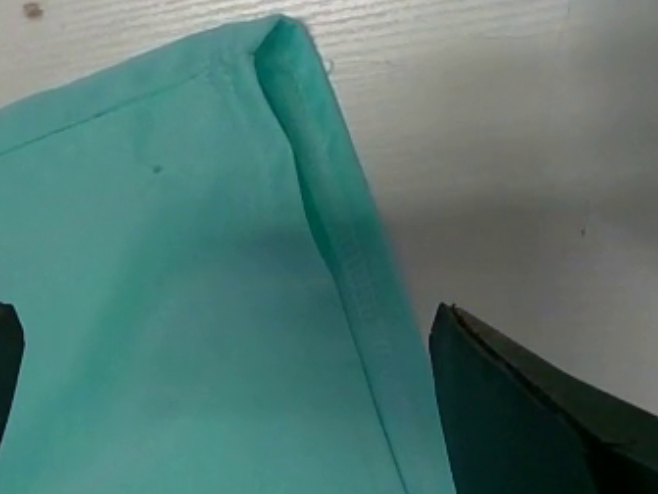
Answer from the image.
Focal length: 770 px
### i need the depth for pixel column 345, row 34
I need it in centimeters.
23 centimetres

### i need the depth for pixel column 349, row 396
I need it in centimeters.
26 centimetres

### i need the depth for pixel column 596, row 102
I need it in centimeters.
23 centimetres

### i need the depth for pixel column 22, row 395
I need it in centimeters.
28 centimetres

